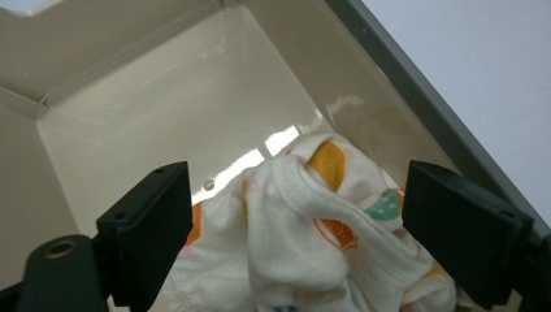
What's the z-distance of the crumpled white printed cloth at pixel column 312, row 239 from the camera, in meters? Approximately 0.099 m.
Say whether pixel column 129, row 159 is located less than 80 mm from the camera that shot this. No.
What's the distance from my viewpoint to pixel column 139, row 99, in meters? Looks like 0.197 m.
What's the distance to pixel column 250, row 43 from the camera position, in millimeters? I'd say 203 mm.
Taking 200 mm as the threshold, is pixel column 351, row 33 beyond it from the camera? No.
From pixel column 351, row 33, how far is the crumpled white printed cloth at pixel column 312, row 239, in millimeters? Around 84 mm, point to point.
